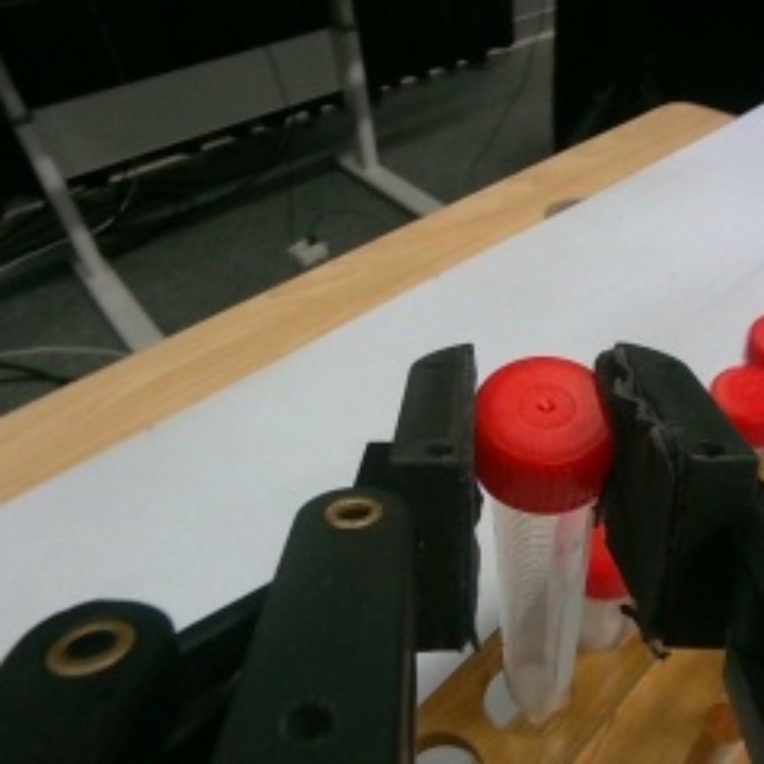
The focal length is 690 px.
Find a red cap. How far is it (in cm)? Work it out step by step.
Pixel: (539, 428)
Edges: (542, 358), (542, 510)
Size in the image = 510 − 358 = 152 px
Physical size ≈ 2.1 cm
Distance from the camera = focal length × physical size / size in the image = 690 × 2.1 / 152 = 9.5 cm
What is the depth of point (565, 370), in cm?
9.5
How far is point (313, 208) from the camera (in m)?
1.824
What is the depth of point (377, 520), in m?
0.069
